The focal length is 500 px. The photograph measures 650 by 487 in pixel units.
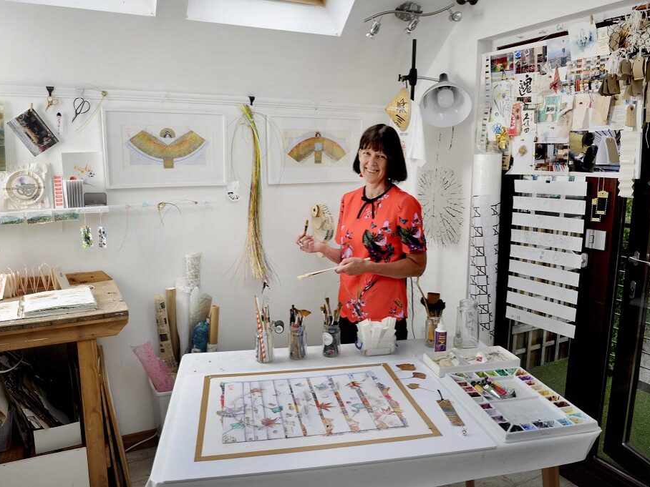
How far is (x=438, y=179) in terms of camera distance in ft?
10.2

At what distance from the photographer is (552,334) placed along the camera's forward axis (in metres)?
2.68

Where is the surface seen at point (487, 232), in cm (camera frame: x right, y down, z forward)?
(88, -6, 269)

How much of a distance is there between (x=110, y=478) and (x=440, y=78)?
276 cm

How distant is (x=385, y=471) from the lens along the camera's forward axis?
1.33 m

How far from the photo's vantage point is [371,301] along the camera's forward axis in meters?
2.29

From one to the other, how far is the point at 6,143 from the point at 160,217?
0.82 meters

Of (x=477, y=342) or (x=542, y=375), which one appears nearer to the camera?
(x=477, y=342)

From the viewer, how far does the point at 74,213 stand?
2.51 meters

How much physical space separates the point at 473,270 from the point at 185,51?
6.40ft

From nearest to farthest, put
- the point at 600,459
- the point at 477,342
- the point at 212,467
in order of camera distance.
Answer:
the point at 212,467, the point at 477,342, the point at 600,459

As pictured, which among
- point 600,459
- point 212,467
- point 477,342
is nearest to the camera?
point 212,467

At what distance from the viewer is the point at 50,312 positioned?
6.93 ft

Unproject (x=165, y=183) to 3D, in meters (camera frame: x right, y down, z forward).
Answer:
(-0.90, -0.34, 2.80)

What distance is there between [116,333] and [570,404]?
72.4 inches

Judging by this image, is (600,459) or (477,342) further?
(600,459)

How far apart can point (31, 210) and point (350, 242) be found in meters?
1.58

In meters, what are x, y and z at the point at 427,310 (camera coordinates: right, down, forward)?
(0.42, 0.28, 2.04)

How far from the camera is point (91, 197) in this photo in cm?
259

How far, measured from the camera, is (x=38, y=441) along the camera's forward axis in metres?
2.25

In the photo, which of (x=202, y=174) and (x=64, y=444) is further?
(x=202, y=174)

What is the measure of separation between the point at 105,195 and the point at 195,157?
532mm

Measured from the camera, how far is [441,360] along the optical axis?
1838mm
